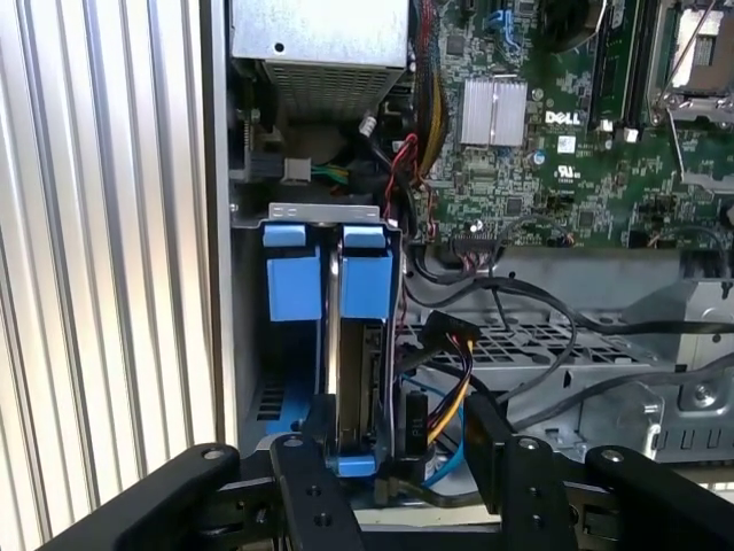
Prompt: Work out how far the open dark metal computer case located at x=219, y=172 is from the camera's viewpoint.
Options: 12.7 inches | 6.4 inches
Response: 6.4 inches

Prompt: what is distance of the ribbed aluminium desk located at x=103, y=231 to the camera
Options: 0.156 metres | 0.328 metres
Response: 0.328 metres

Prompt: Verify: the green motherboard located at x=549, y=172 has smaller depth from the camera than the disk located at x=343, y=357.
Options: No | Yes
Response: No

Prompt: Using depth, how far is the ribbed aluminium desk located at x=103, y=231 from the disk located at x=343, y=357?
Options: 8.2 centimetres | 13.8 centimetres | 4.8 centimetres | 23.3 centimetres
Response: 23.3 centimetres

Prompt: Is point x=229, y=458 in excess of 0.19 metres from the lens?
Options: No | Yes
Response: No

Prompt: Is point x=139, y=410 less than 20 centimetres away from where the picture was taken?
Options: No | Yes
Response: No

